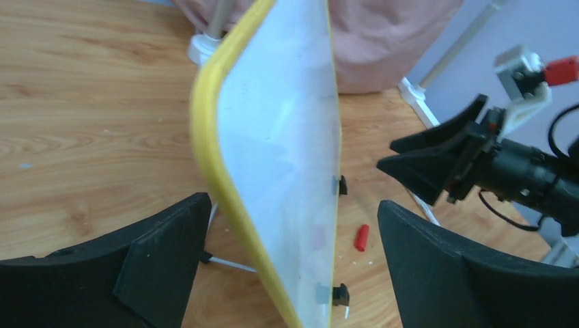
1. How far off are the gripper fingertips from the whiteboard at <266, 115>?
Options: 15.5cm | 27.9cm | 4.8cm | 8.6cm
4.8cm
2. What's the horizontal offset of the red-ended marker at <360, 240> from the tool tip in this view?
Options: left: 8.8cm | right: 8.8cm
right: 8.8cm
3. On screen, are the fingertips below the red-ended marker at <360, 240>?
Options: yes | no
no
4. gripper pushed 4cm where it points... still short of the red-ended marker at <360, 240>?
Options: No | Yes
Yes
